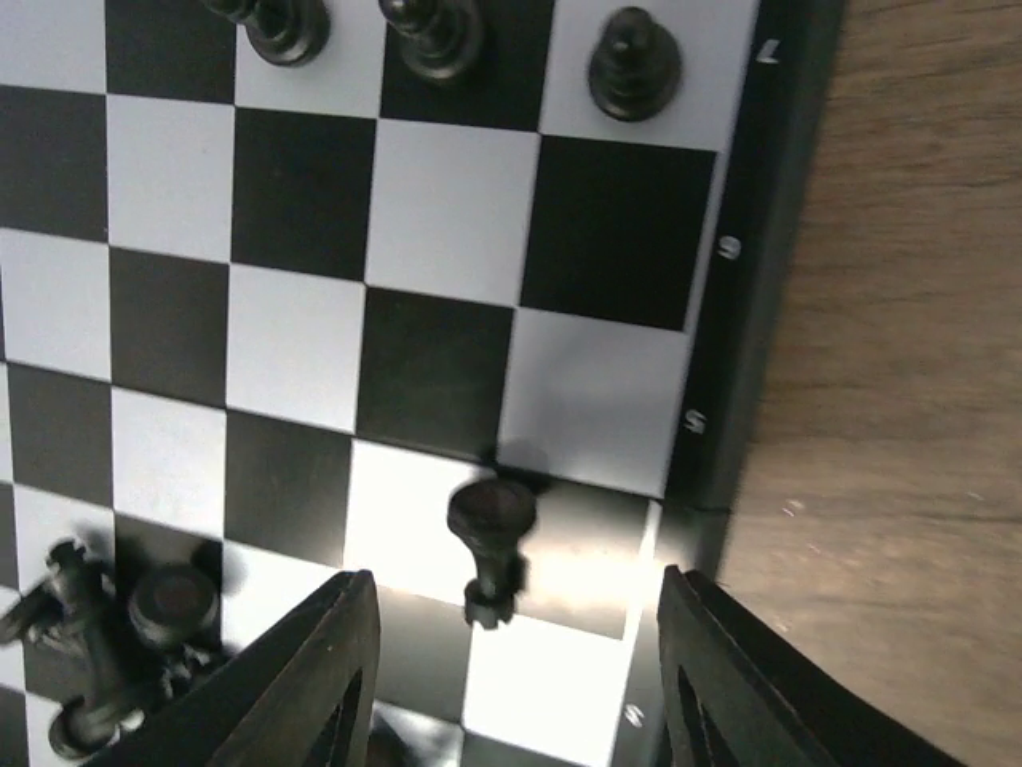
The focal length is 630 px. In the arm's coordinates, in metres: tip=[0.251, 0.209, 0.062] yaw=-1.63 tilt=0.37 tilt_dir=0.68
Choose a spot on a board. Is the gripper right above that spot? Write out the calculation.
Board: pixel (321, 294)
Going straight down, the gripper lands at: (558, 528)
Gap right in the image ≈ -0.050 m
Gap up in the image ≈ 0.046 m
Image right, in the arm's axes = (cos(yaw), sin(yaw)) = (cos(-1.63), sin(-1.63)) = (-0.059, -0.998)
Image up, in the arm's axes = (-sin(yaw), cos(yaw)) = (0.998, -0.059)
Move = gap right · image right + gap up · image up = -0.050 · (-0.059, -0.998) + 0.046 · (0.998, -0.059) = (0.049, 0.047) m
New position = tip + move = (0.251, 0.209) + (0.049, 0.047) = (0.300, 0.256) m
Distance to move = √(0.049² + 0.047²) = 0.068 m
Lined up (within 0.02 m)? 0.068 ≥ 0.02, so no
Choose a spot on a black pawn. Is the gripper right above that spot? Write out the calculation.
Black pawn: pixel (636, 56)
Going straight down, the gripper lands at: (558, 528)
Gap right in the image ≈ 0.014 m
Gap up in the image ≈ 0.081 m
Image right, in the arm's axes = (cos(yaw), sin(yaw)) = (cos(-1.63), sin(-1.63)) = (-0.059, -0.998)
Image up, in the arm's axes = (-sin(yaw), cos(yaw)) = (0.998, -0.059)
Move = gap right · image right + gap up · image up = 0.014 · (-0.059, -0.998) + 0.081 · (0.998, -0.059) = (0.080, -0.019) m
New position = tip + move = (0.251, 0.209) + (0.080, -0.019) = (0.331, 0.190) m
Distance to move = √(0.080² + (-0.019)²) = 0.082 m
Lined up (within 0.02 m)? 0.082 ≥ 0.02, so no
